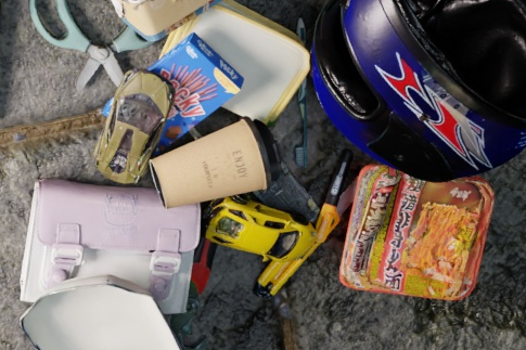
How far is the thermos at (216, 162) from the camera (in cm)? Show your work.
Edge pixels: (159, 195), (274, 143)
Real size parallel to the image plane ≈ 14.7 cm
Apparent size = √((274 − 159)² + (195 − 143)²) = 126 px
Focal length ≈ 1000 px
Distance = focal length × real size ÷ apparent size = 1000 × 14.7 ÷ 126 = 116.7 cm
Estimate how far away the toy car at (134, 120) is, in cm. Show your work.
Edge pixels: (153, 72), (110, 180)
Real size parallel to the image plane ≈ 13.5 cm
Apparent size = √((153 − 110)² + (180 − 72)²) = 116 px
Distance = focal length × real size ÷ apparent size = 1000 × 13.5 ÷ 116 = 116.4 cm
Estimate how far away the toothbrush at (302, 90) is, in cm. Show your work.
Edge pixels: (301, 18), (300, 167)
Real size parallel to the image plane ≈ 18.6 cm
Apparent size = √((301 − 300)² + (167 − 18)²) = 149 px
Distance = focal length × real size ÷ apparent size = 1000 × 18.6 ÷ 149 = 124.8 cm
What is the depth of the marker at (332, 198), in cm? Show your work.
Edge pixels: (351, 151), (316, 247)
Real size parallel to the image plane ≈ 13.0 cm
Apparent size = √((351 − 316)² + (247 − 151)²) = 102 px
Distance = focal length × real size ÷ apparent size = 1000 × 13.0 ÷ 102 = 127.5 cm
